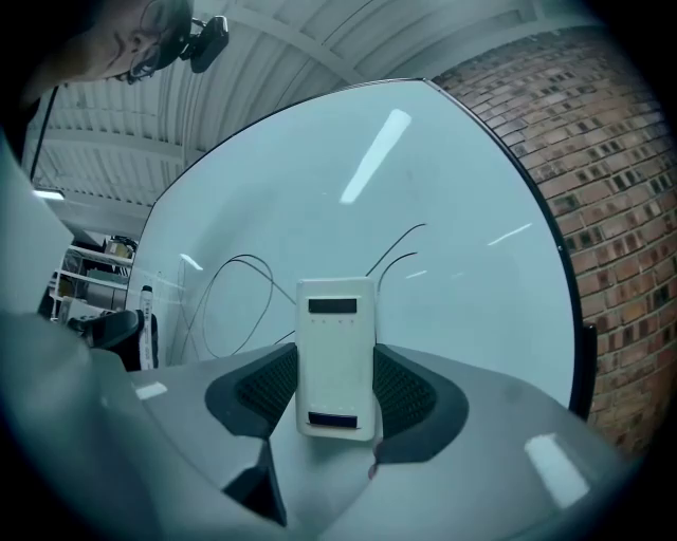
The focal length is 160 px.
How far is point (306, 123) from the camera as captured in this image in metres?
0.235

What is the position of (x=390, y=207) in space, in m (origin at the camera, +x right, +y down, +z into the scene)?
(0.054, -0.064, 0.156)

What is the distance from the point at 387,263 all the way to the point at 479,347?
118 mm

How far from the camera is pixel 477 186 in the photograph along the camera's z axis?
0.447 ft

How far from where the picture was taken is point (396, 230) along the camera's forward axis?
0.492 ft

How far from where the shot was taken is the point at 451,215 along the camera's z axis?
0.138 metres

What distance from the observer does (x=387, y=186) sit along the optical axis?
16.3cm

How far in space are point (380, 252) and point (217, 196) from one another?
31.2cm

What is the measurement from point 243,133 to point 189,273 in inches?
14.95

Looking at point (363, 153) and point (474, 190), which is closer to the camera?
point (474, 190)

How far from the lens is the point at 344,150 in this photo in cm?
19.2

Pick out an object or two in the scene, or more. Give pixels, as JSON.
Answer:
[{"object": "white eraser", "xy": [336, 357]}]

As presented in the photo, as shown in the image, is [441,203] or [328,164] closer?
[441,203]

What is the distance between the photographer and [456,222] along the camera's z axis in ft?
0.444

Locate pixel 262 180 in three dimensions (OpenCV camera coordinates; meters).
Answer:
(-0.119, -0.139, 0.218)

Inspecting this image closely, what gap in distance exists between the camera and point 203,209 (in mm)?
250

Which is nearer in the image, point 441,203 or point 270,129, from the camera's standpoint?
point 441,203

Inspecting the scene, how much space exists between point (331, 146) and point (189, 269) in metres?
0.314
